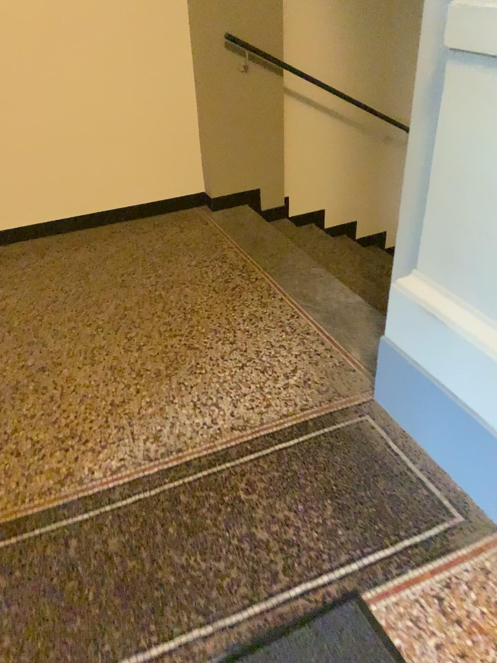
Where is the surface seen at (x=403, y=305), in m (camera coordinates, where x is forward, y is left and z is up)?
(1.74, -0.50, 0.06)

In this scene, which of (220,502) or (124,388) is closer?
(220,502)

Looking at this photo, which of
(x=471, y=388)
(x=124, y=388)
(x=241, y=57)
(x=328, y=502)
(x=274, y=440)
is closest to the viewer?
(x=471, y=388)

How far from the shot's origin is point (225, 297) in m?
2.74

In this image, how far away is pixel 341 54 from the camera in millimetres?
3646

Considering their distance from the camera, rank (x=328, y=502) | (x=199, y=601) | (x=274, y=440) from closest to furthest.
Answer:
(x=199, y=601), (x=328, y=502), (x=274, y=440)

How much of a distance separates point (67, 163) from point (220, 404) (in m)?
1.98

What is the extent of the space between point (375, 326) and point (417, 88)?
112cm

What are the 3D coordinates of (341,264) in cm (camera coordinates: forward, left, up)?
(334, -57, 37)

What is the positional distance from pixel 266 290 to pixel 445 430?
4.30ft

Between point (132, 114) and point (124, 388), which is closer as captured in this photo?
point (124, 388)

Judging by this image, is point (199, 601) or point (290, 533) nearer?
point (199, 601)

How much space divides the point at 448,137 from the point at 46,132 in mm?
2438

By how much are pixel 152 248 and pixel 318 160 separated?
150cm

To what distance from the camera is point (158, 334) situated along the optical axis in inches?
98.7

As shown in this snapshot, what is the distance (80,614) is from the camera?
4.69ft

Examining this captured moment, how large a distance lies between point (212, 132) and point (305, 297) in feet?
4.52

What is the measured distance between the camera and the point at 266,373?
223 cm

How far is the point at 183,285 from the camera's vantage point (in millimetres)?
2873

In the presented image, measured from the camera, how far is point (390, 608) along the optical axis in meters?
1.40

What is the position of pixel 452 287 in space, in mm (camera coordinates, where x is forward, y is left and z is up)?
(1583, -593, 106)

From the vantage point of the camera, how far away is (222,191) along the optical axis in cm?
365

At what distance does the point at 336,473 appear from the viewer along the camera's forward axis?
1.77 m
